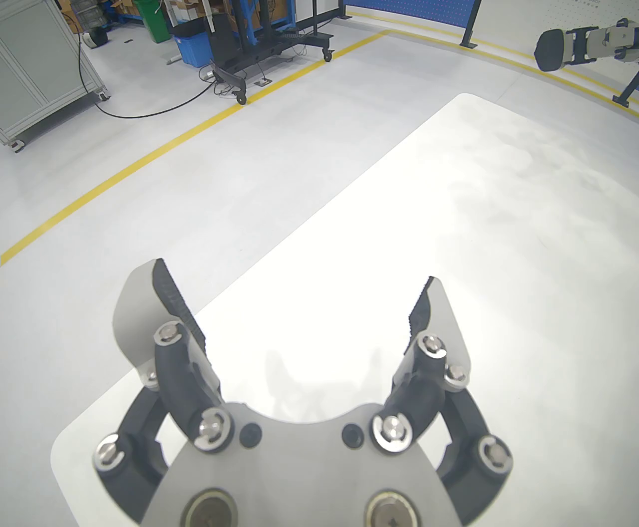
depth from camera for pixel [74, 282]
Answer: 106.6cm from the camera.
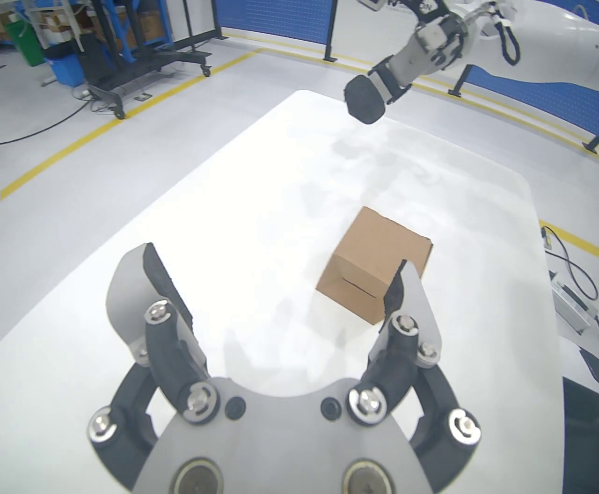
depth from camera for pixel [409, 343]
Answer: 7.5cm from the camera.
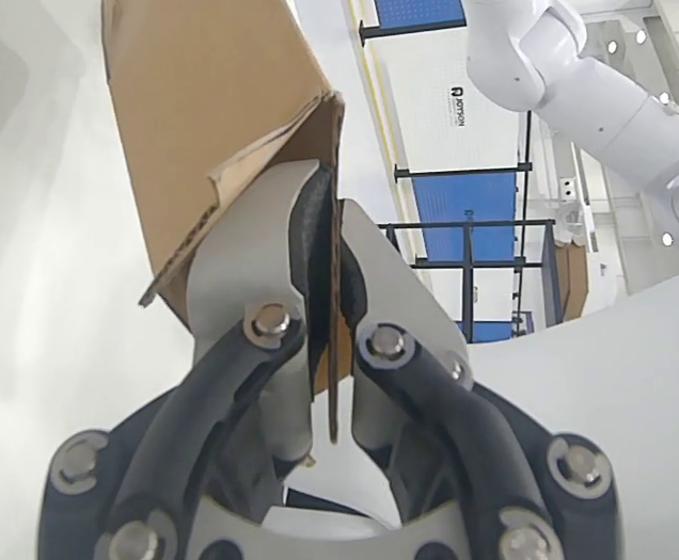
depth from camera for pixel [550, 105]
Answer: 53.8cm from the camera.
